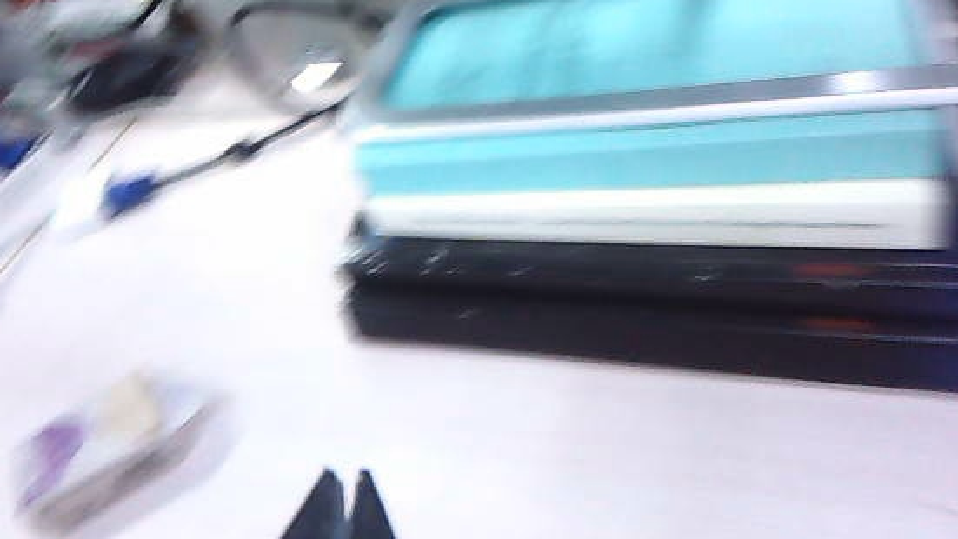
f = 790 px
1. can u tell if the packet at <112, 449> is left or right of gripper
left
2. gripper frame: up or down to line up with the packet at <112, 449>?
Down
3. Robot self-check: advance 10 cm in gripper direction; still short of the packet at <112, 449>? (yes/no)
Yes
